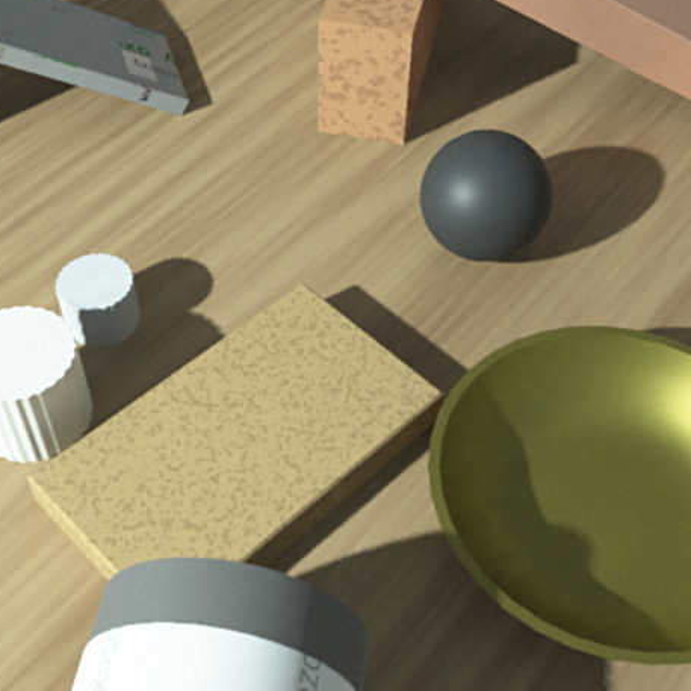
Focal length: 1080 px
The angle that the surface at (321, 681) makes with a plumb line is 42°.
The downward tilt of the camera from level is 51°.
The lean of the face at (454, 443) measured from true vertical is 34°.
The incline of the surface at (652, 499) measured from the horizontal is 0°.
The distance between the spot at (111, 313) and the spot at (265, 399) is 5.7cm.
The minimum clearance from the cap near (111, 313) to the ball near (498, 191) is 9.5cm.
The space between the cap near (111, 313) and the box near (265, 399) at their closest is 2.9cm.
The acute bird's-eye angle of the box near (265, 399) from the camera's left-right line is 45°.
